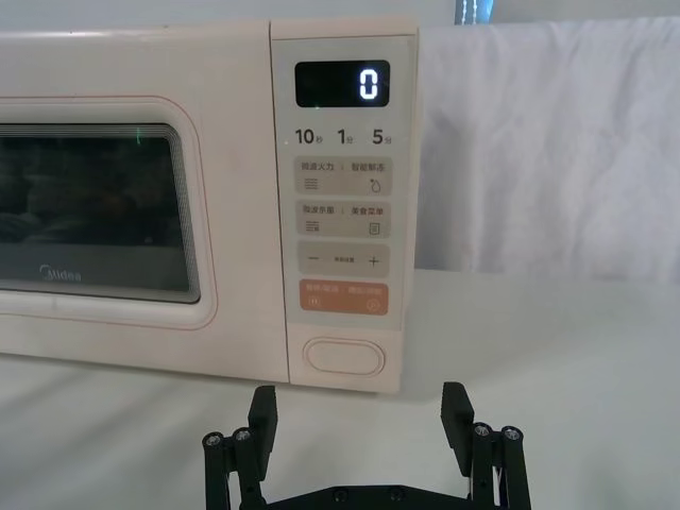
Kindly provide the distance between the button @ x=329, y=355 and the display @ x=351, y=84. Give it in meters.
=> 0.176 m.
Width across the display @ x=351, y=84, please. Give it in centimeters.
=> 2.4 cm.
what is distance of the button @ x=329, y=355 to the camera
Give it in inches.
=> 11.5 in.
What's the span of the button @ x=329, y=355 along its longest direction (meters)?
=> 0.056 m.
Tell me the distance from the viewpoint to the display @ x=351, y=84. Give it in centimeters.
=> 22.9 cm.
